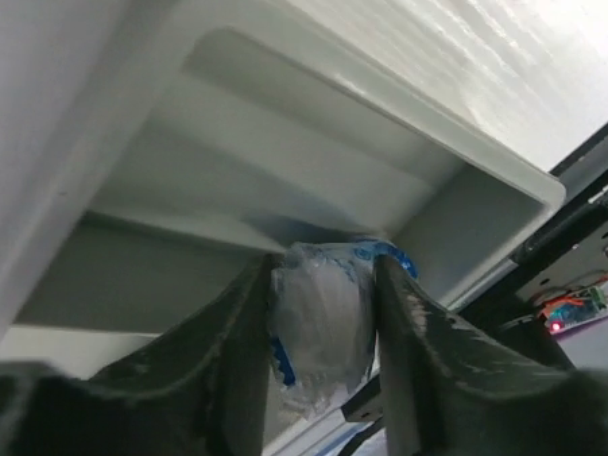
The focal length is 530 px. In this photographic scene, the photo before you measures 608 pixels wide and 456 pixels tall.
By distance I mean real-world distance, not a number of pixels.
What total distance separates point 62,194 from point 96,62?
0.03 metres

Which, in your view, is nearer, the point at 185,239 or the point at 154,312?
the point at 154,312

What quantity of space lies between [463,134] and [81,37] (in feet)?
0.29

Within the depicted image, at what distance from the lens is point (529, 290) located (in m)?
0.30

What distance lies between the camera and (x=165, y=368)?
0.242 feet

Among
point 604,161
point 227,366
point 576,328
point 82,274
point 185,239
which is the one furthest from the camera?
point 576,328

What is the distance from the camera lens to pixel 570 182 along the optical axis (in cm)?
24.5

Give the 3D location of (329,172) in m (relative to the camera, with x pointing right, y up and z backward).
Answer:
(0.008, 0.018, -0.167)

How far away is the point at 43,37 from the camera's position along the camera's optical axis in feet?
0.34

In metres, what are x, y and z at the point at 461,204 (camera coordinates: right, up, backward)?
(0.057, 0.009, -0.187)

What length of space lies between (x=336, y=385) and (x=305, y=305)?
19mm

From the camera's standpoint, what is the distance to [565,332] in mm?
376

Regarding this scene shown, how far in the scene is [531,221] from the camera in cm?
16.7

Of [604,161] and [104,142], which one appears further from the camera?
[604,161]

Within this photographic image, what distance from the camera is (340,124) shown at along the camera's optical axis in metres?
0.15

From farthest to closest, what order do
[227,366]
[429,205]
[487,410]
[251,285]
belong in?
1. [429,205]
2. [251,285]
3. [227,366]
4. [487,410]

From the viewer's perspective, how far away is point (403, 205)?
0.19 meters

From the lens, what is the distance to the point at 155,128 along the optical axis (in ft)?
0.43

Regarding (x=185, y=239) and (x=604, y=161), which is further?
(x=604, y=161)

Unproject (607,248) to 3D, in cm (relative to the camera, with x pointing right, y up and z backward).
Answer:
(17.4, -1.2, -29.2)

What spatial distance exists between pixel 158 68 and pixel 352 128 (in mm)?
81

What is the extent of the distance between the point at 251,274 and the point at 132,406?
7.8cm
